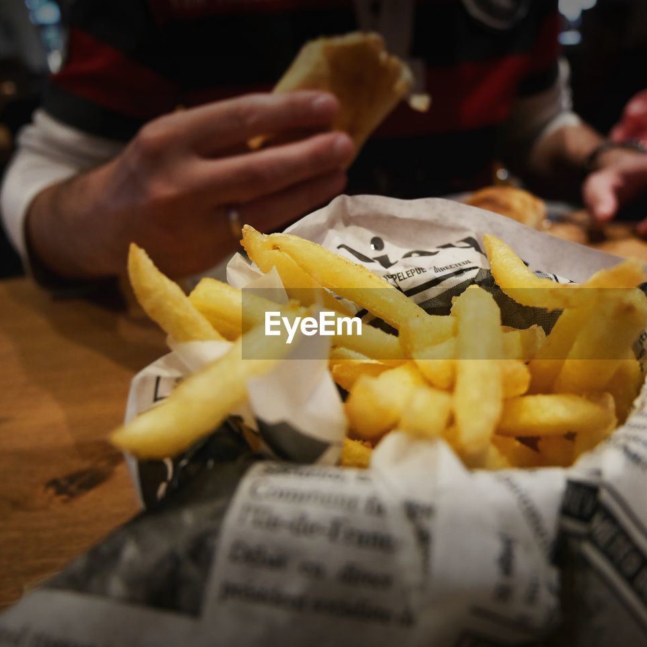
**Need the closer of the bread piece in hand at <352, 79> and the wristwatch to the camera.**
the bread piece in hand

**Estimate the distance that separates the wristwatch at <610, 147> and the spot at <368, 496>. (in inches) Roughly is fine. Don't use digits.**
twenty inches

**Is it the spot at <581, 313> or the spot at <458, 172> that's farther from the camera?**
the spot at <458, 172>

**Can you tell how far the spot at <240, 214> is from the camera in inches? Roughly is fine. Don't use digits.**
fifteen inches

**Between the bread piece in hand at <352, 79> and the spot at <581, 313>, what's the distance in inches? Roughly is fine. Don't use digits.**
ten inches

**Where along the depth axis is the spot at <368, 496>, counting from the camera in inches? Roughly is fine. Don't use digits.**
seven inches

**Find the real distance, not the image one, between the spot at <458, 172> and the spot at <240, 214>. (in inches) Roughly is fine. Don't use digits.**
ten inches

